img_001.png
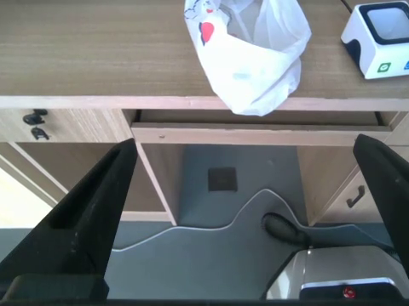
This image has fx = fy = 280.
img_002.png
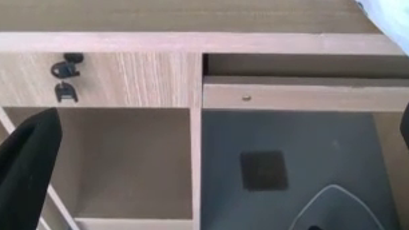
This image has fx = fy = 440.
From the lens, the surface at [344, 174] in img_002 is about 45.3 inches away.
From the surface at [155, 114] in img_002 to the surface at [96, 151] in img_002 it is 6.9 inches.
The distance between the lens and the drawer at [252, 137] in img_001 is 21.3 inches.
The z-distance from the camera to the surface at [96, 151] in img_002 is 40.5 inches.
